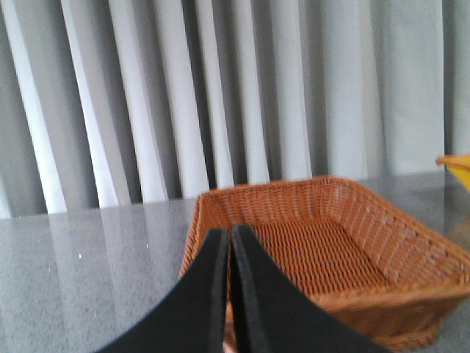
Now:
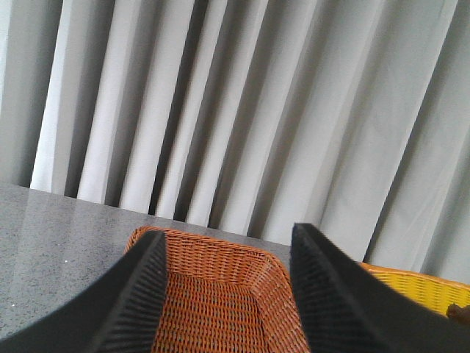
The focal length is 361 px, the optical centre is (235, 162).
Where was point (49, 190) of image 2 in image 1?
[117, 203]
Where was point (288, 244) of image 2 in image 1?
[359, 177]
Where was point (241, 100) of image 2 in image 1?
[256, 53]
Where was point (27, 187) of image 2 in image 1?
[97, 207]
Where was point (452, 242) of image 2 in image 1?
out of view
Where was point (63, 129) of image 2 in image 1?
[108, 143]
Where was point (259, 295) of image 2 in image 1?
[341, 218]
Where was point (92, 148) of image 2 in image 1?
[139, 152]
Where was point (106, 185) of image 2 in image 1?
[164, 182]
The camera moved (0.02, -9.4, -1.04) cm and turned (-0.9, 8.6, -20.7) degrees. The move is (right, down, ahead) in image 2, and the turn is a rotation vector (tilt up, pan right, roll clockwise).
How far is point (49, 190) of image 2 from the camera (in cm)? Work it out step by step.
Same point in image 1: (117, 203)
Lens distortion: small
With the camera's turn undone = (117, 203) rotated by (0.9, -8.6, 20.7) degrees = (48, 143)
Parallax in y = 143 - 190 = -47 px
Pixels from centre = 143 - 162 = -19 px
Depth = (focal length × move down - pixels from centre × move ahead) / parallax = (361 × (-9.4) - (-19) × (-1.04)) / (-47) = (-3393.4 - 19.76) / (-47) = -3413.16 / (-47) = 72.6 cm
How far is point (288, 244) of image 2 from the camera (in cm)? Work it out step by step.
Same point in image 1: (359, 177)
Lens distortion: small
With the camera's turn undone = (359, 177) rotated by (0.9, -8.6, 20.7) degrees = (290, 203)
Parallax in y = 203 - 244 = -41 px
Pixels from centre = 203 - 162 = 41 px
Depth = (focal length × move down - pixels from centre × move ahead) / parallax = (361 × (-9.4) - 41 × (-1.04)) / (-41) = (-3393.4 - (-42.64)) / (-41) = -3350.76 / (-41) = 81.7 cm
